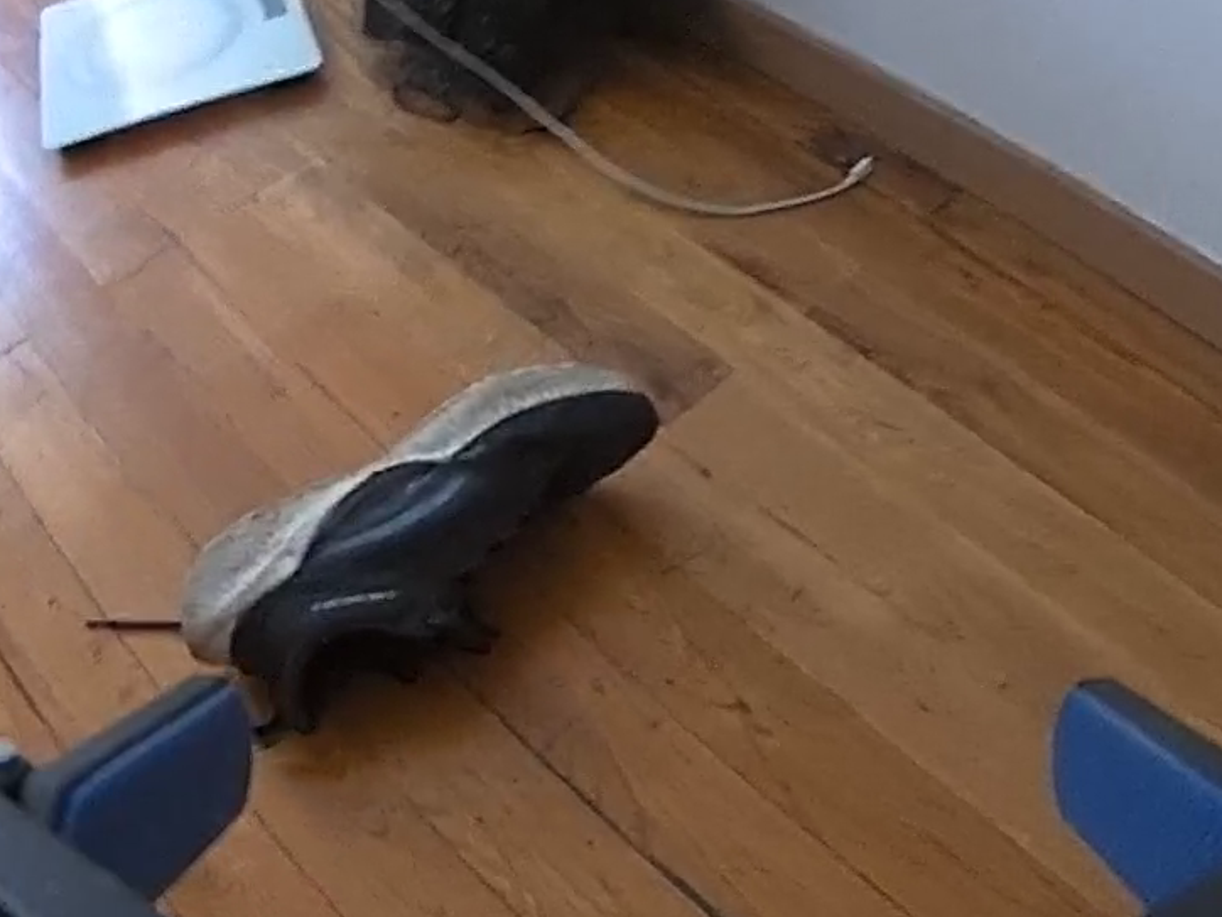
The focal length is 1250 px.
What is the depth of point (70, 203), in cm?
84.6
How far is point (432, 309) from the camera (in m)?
0.766
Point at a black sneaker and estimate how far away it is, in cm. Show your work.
Location: (351, 575)
Edge pixels: (382, 458), (490, 644)
Size in the image = sqrt((490 - 382)^2 + (644 - 458)^2) = 215 px
True size: about 10.4 cm
Depth = focal length * true size / size in the image = 1250 * 10.4 / 215 = 60.5 cm
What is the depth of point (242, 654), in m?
0.557
